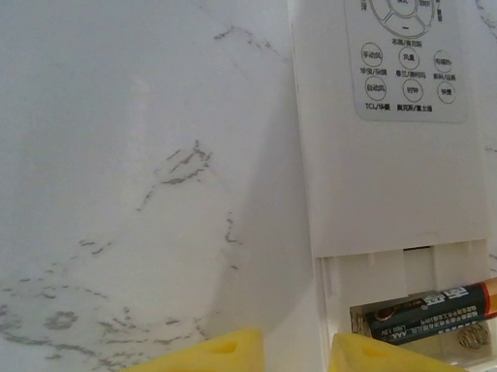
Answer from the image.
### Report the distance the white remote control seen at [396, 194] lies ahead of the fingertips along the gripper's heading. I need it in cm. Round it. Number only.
2

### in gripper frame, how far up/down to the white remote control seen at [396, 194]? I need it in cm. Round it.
up 3

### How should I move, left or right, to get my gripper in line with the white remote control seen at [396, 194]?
right

